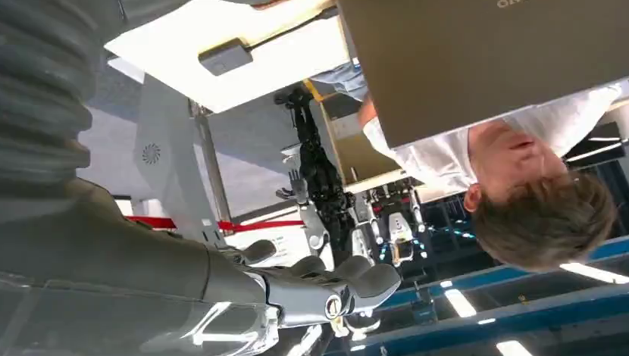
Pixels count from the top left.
Prompt: Please compute the straight-line distance between point x=369, y=227 and point x=414, y=39. Answer in meters.
Response: 4.75 m

Prompt: Tell me how far into the scene point x=358, y=175 sits, measured from the camera. Answer in meters.
Response: 2.83 m

Prompt: camera to point x=414, y=39 distance pls
Answer in meters.
Response: 0.34 m

